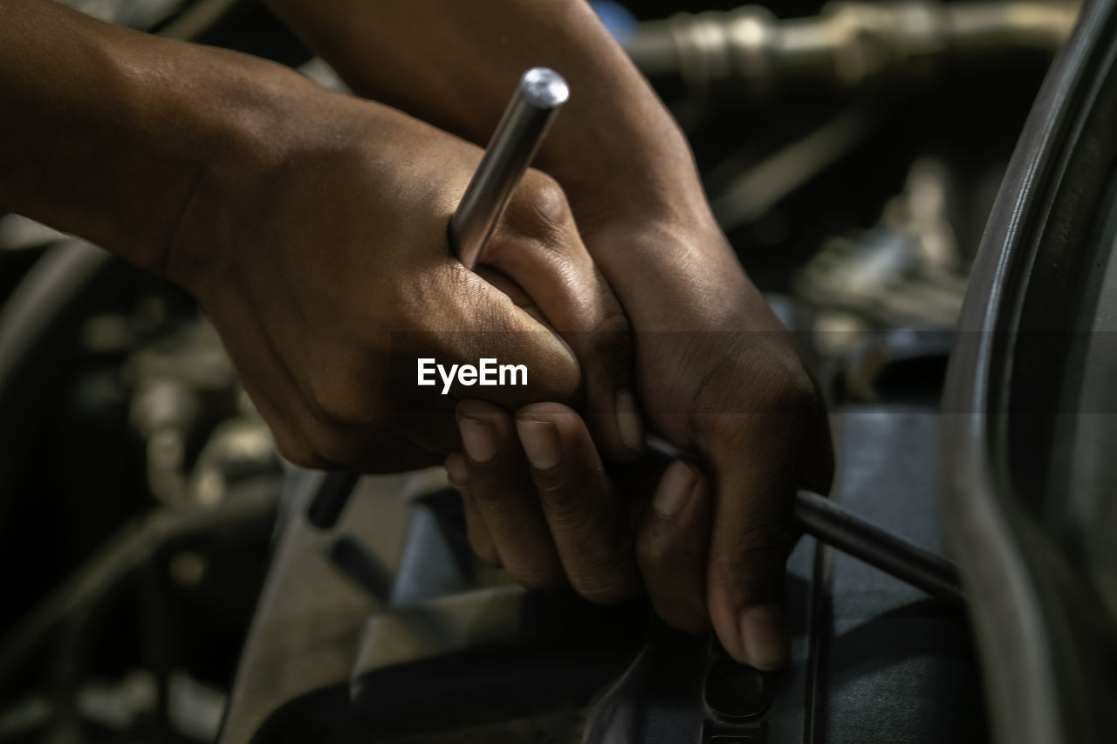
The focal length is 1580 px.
Operator: how far apart the dark metal rod at column 858, row 538 and the chrome metal shaft at column 506, row 161
Use a full sentence.
Robot: The actual distance between the dark metal rod at column 858, row 538 and the chrome metal shaft at column 506, row 161 is close to 127 mm.
Operator: What's the minimum gripper opening that fits around the dark metal rod at column 858, row 538? Use a full sentence.
Robot: Measured across, the dark metal rod at column 858, row 538 comes to 9 mm.
Operator: Checking: how far is the dark metal rod at column 858, row 538 from my camera right now? Use a full sentence.
Robot: The picture puts the dark metal rod at column 858, row 538 at a depth of 385 mm.
